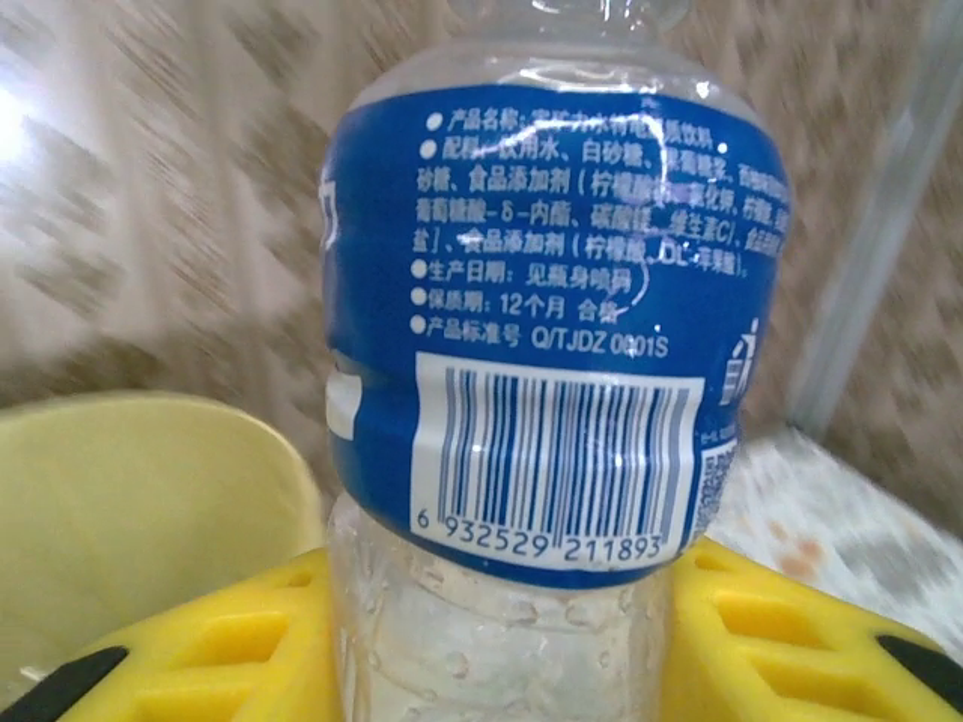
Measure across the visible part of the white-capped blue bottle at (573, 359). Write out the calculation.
Physical size: about 4.8 cm
Endpoints: (337, 361), (755, 358)
Size in pixels = sqrt((755 - 337)^2 + (361 - 358)^2) = 418 px
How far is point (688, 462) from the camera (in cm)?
6.3
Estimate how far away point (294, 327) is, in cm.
45.1
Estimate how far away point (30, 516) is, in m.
0.37
